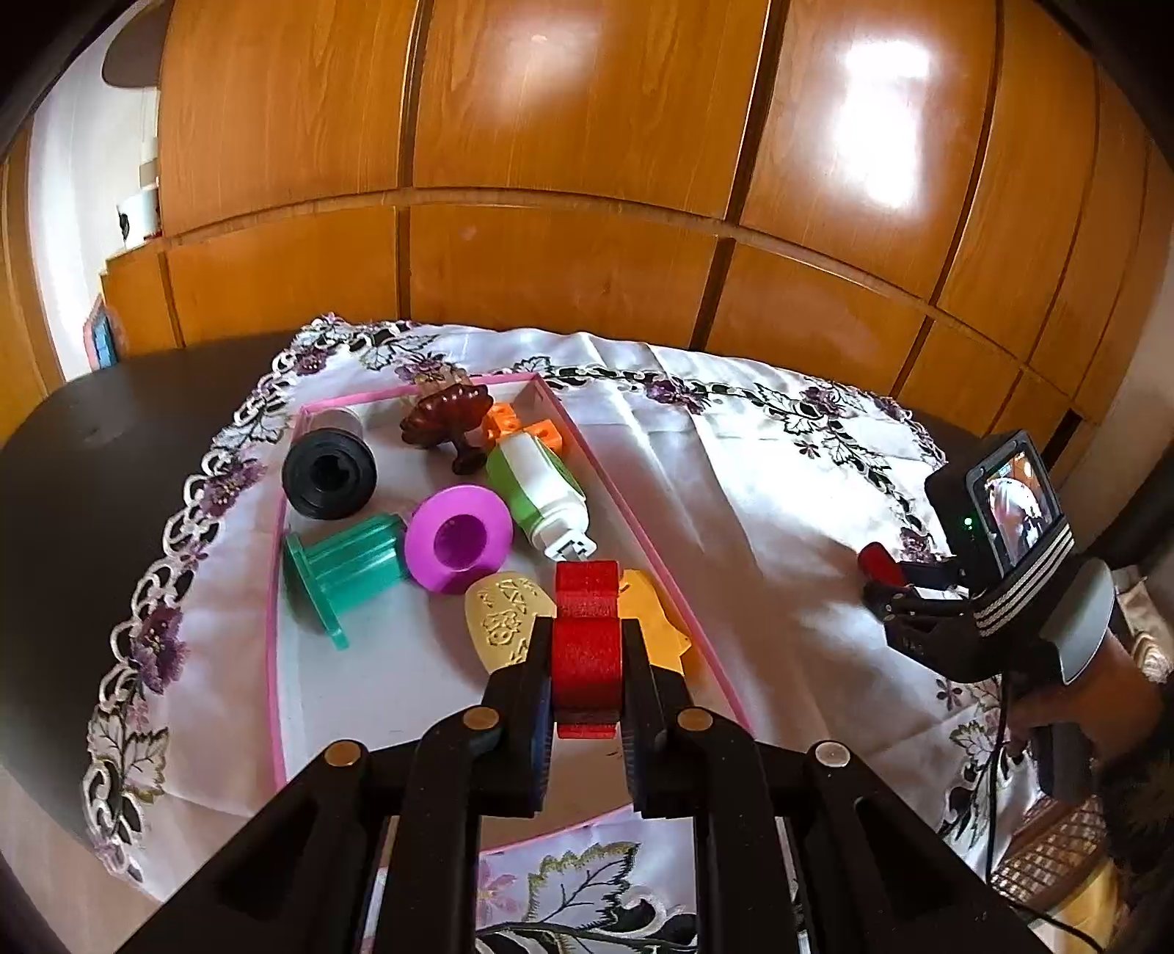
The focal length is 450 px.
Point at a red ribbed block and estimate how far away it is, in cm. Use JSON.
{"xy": [585, 631], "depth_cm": 9.8}
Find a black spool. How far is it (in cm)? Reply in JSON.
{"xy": [329, 477], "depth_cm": 24.0}
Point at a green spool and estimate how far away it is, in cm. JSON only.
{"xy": [345, 572], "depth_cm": 19.4}
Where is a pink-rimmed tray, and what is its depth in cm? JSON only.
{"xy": [392, 685], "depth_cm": 18.6}
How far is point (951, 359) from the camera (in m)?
0.575
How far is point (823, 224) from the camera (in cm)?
43.9
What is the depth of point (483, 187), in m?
0.399
